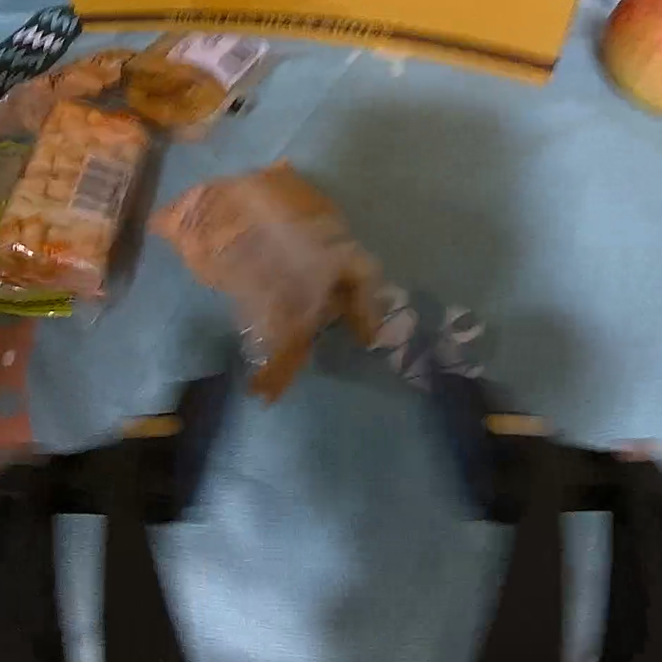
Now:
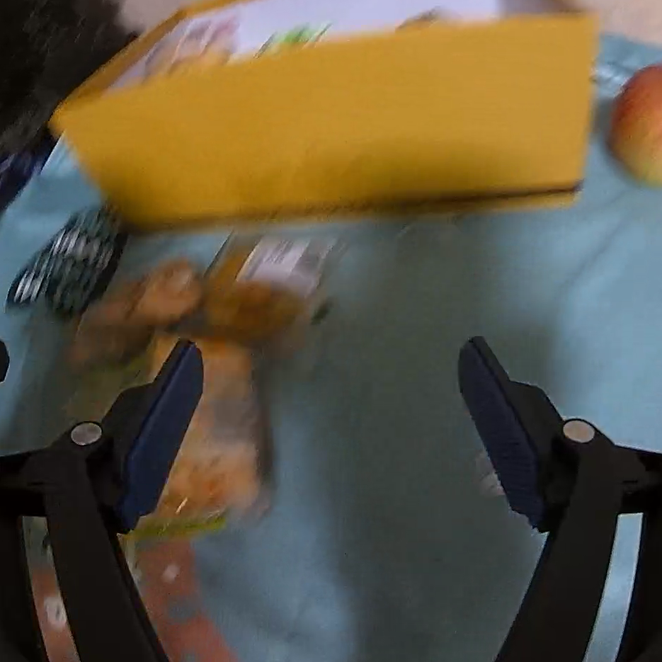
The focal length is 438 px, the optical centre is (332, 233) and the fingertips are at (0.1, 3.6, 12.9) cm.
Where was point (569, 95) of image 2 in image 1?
out of view
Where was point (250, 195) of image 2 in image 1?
out of view
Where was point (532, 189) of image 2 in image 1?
[503, 51]
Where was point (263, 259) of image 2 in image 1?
[190, 46]
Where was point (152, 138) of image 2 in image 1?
out of view
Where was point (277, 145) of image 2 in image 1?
out of view
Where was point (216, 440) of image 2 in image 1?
[75, 206]
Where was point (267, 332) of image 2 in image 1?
[172, 119]
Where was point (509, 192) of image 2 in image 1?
[477, 48]
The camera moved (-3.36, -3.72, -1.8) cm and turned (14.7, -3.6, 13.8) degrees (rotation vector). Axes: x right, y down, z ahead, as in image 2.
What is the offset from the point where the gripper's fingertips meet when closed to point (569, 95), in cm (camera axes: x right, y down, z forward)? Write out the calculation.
Match in image 1: out of view, so can't triangulate
Depth ≈ 18.9 cm
Right of the camera ≈ 11.9 cm
Down from the camera ≈ -6.9 cm
From the fingertips = (right, down, depth) - fingertips = (11.9, -6.9, 18.9) - (0.1, 3.6, 12.9) = (11.8, -10.5, 6.0) cm
Between the fingers? no
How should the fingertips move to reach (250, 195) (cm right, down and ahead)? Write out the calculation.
Match in image 1: out of view, so can't triangulate
Depth ≈ 27.2 cm
Right of the camera = (x - centre x) × depth / focal length = (250 - 332) × 27.2 / 438 = -5.1 cm
Down from the camera = (y - centre y) × depth / focal length = (195 - 233) × 27.2 / 438 = -2.4 cm
From the fingertips = (right, down, depth) - fingertips = (-5.1, -2.4, 27.2) - (0.1, 3.6, 12.9) = (-5.2, -6.0, 14.3) cm
Between the fingers? no
